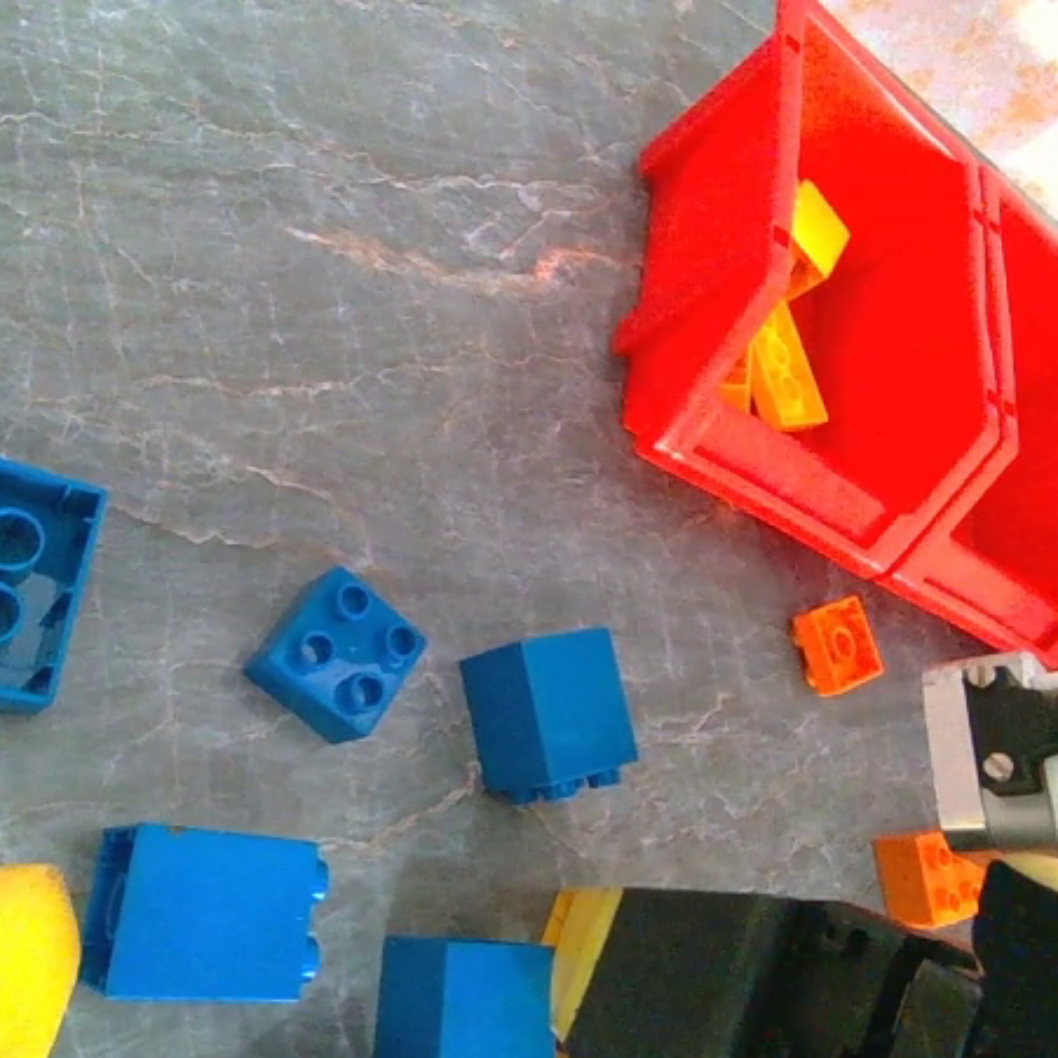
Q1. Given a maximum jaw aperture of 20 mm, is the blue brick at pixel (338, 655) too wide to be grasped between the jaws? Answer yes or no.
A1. Yes

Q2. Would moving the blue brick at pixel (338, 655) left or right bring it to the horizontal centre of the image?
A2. right

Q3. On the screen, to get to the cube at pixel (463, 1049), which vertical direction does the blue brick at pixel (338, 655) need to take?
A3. down

